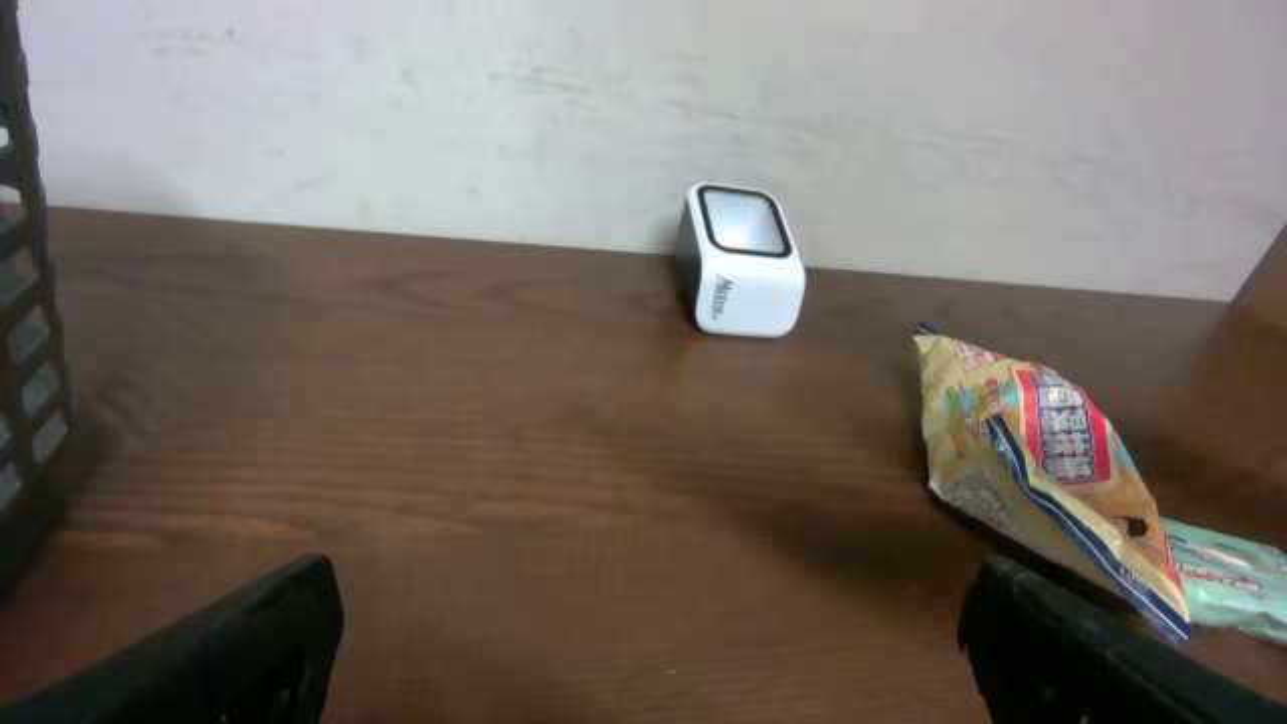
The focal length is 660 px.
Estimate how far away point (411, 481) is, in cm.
33.6
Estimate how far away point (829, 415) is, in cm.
46.1
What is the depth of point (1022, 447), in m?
0.354
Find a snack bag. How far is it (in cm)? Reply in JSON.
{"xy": [1030, 461], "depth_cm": 34.9}
